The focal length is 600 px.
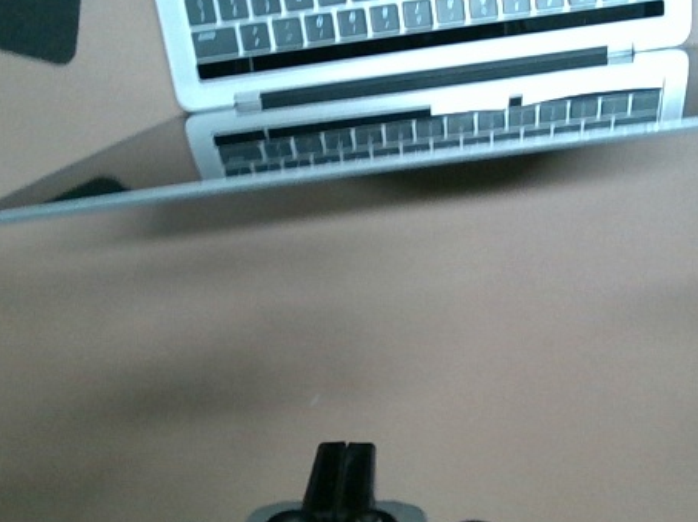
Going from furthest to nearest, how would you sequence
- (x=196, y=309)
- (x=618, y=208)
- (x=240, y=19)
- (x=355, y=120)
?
(x=196, y=309) → (x=618, y=208) → (x=240, y=19) → (x=355, y=120)

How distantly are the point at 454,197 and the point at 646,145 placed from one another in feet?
0.401

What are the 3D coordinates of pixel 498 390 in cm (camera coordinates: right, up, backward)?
(10.4, -9.0, -40.6)

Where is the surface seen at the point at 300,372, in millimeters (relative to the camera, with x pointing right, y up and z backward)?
(-33, -76, -411)

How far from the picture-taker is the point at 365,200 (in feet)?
1.229

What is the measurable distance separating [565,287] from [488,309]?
0.171 feet

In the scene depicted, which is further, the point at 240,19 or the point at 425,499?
the point at 425,499

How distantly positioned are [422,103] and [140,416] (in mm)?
289

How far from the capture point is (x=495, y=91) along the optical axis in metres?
0.324

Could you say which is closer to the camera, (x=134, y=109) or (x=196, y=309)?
(x=134, y=109)

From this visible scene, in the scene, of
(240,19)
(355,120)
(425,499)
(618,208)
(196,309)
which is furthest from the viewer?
(425,499)

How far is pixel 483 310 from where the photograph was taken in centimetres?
39.1

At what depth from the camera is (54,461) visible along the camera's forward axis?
1.447ft

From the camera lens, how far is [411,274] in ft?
1.268

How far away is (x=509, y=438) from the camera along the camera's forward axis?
41.6 cm

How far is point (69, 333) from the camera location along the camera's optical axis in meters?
0.412

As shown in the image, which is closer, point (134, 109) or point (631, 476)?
point (134, 109)

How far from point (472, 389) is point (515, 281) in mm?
82

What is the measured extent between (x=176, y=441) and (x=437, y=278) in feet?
0.719

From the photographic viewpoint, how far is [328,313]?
397mm

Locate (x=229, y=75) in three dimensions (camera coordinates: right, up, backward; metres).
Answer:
(-0.069, 0.109, -0.352)

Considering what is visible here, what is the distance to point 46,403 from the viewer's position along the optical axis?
1.403 feet

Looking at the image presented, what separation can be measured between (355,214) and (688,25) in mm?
224
